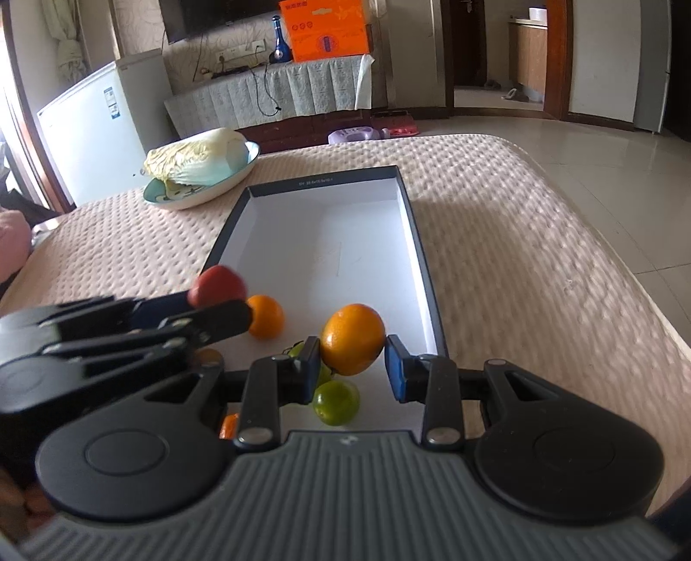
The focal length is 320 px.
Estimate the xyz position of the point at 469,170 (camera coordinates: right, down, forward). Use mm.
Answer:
(159, -127, 397)

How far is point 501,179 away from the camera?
0.37 meters

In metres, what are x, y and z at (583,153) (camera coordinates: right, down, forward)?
(1.491, -0.712, 1.562)

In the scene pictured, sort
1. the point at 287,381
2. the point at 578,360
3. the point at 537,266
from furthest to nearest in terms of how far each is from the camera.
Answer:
the point at 537,266
the point at 578,360
the point at 287,381

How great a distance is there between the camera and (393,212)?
1.095ft

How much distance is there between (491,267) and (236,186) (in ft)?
1.20

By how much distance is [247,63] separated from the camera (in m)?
1.75

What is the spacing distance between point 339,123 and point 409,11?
0.90 m

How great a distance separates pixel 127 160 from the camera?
4.972ft

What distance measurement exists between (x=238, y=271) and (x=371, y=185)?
168 mm

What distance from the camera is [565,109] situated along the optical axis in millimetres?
1867

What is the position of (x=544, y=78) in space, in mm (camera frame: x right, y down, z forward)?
(1719, -1657, 2095)

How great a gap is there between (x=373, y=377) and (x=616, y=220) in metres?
1.49

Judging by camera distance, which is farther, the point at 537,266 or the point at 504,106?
the point at 504,106

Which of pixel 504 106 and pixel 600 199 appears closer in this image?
pixel 600 199

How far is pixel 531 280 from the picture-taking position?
243 millimetres

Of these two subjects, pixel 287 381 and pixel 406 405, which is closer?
pixel 287 381

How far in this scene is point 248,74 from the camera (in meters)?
1.46

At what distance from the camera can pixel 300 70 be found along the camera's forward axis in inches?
56.62

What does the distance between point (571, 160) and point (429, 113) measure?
0.99 metres

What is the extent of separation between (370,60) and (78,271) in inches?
60.99

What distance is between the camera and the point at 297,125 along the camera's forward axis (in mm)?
1661

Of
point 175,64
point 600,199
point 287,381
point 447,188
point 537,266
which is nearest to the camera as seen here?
point 287,381
